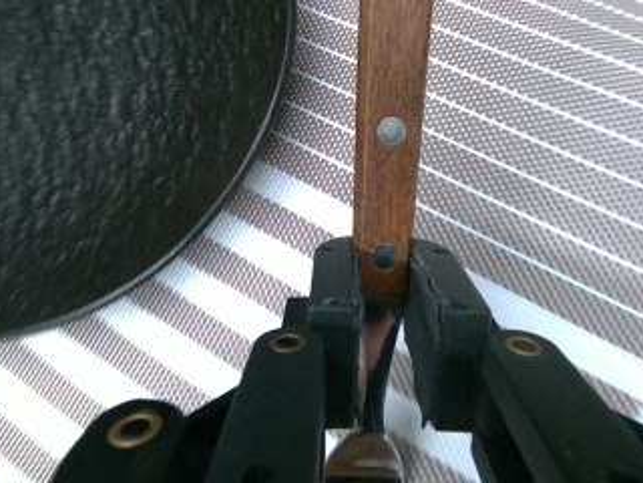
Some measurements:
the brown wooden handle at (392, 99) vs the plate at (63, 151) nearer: the brown wooden handle
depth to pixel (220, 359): 0.152 m
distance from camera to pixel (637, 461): 0.044 m
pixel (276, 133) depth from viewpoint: 0.166 m
